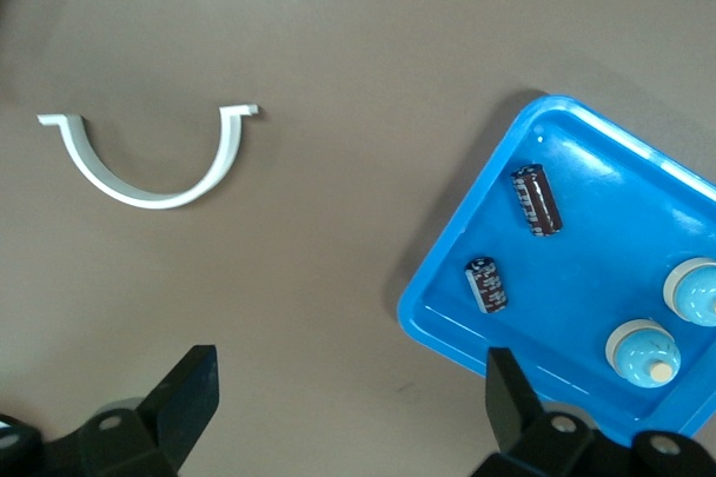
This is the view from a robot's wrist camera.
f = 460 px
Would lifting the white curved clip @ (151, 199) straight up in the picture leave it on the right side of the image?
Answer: no
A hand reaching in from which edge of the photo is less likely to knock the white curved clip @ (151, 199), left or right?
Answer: right
